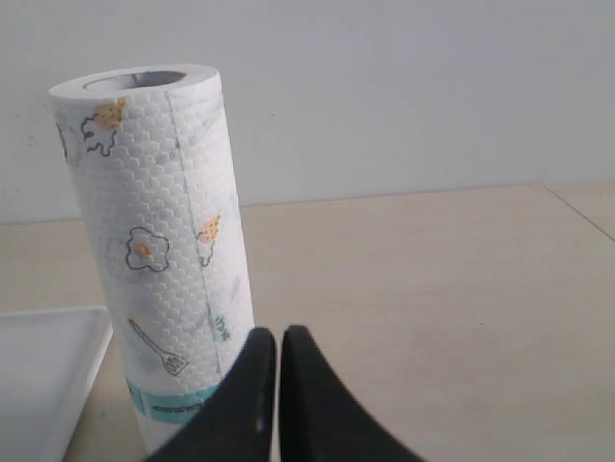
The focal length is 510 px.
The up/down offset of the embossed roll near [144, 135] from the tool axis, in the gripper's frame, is 1.2 in up.
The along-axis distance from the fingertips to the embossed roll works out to 4.8 in.
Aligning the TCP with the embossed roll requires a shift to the left.
